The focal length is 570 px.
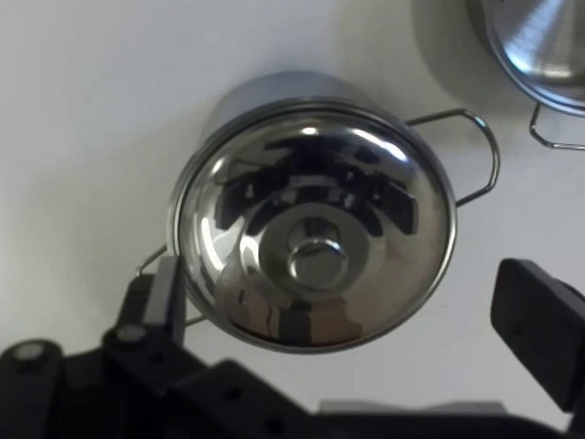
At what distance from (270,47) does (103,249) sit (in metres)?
0.123

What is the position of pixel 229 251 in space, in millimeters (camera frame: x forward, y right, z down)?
(197, -22, 11)

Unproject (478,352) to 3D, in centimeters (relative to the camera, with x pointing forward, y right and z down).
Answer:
(30.3, 9.4, 6.8)

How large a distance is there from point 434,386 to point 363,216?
158 millimetres

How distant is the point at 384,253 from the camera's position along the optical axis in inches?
7.82

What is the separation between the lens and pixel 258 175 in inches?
7.43

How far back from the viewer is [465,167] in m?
0.265

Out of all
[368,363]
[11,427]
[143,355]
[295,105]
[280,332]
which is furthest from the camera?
[368,363]

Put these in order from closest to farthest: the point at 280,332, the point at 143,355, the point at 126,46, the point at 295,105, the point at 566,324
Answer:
1. the point at 143,355
2. the point at 566,324
3. the point at 295,105
4. the point at 280,332
5. the point at 126,46

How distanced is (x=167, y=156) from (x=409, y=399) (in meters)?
0.183

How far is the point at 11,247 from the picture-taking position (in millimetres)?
265

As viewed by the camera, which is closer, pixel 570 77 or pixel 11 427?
pixel 11 427

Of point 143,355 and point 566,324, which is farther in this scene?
point 566,324

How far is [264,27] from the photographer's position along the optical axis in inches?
9.21

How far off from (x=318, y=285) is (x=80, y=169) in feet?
0.417

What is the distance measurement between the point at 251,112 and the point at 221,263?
0.176 ft

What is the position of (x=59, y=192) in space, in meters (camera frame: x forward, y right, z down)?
(0.255, -0.109, -0.013)

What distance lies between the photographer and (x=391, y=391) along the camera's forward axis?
31.2 centimetres

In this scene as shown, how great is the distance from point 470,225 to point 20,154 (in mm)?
211

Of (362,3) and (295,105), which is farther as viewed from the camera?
(362,3)

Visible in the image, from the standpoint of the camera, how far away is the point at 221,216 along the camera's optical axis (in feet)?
0.634

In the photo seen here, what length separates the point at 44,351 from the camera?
102 millimetres

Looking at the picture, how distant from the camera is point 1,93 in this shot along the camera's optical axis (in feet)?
0.774
